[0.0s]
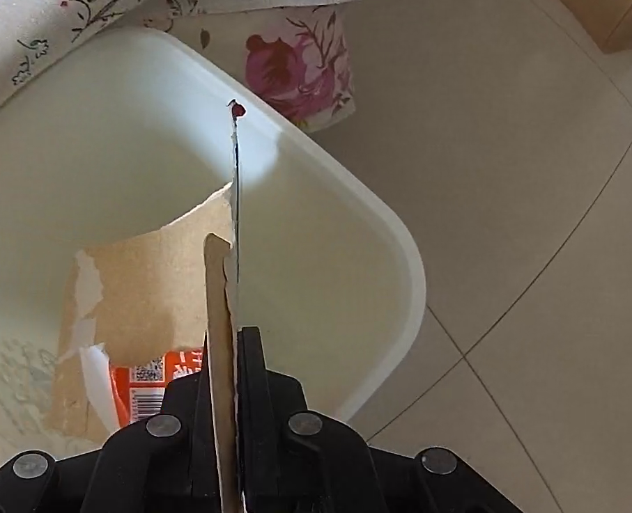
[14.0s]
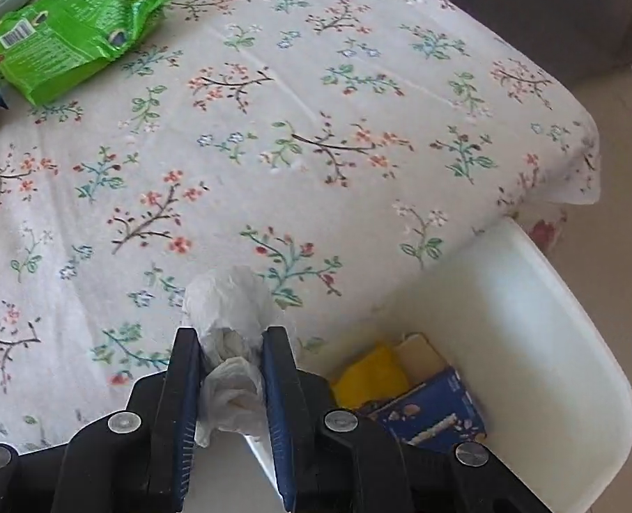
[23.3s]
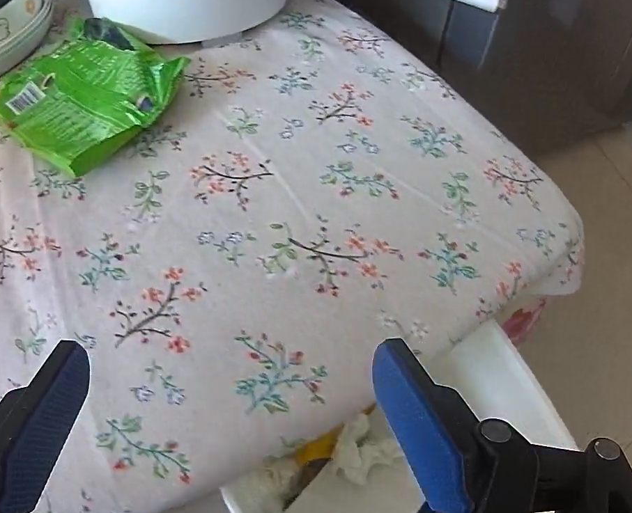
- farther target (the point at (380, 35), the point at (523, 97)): The point at (523, 97)
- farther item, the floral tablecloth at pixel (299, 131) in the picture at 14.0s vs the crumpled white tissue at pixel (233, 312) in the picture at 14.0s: The floral tablecloth
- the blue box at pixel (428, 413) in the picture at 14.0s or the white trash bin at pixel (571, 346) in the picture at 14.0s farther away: The blue box
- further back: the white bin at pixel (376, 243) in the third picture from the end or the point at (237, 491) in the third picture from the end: The white bin at pixel (376, 243) in the third picture from the end
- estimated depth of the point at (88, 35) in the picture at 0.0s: 6.0in
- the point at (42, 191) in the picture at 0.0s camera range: 8.4in
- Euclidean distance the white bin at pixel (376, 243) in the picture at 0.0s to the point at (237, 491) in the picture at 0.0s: 4.9in
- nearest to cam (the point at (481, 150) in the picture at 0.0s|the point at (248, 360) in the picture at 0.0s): The point at (248, 360) in the picture at 0.0s
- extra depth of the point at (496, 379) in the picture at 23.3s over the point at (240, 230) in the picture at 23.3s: 1.7in
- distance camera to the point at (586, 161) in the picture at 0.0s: 21.4in
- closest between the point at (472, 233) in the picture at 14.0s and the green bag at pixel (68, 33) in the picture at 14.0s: The point at (472, 233) in the picture at 14.0s
